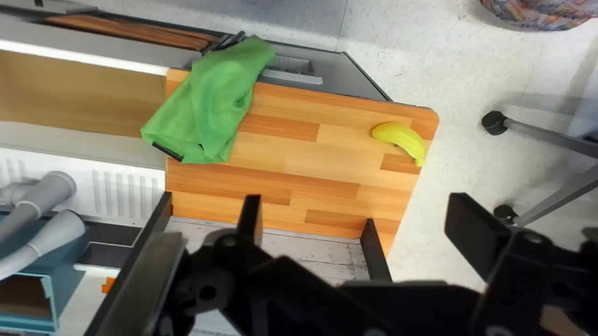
Checking: how far is the floor at x=458, y=88 from my camera right now, in cm?
about 119.2 cm
What's the camera depth reading for the spot at x=56, y=165, in cm?
about 54.2 cm
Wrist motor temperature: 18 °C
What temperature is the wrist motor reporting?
18 °C
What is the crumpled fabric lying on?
A wooden board with a striped grain
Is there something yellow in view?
Yes, there is a yellow banana-shaped object near the right end of the wooden board.
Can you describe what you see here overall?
The view looks down on a wooden surface holding a crumpled green cloth and a yellow banana. Pale flooring surrounds it, with grey tubes at the left and metal legs with black wheels at the right. Dark parts, probably belonging to the gripper, fill the lower part of the picture.
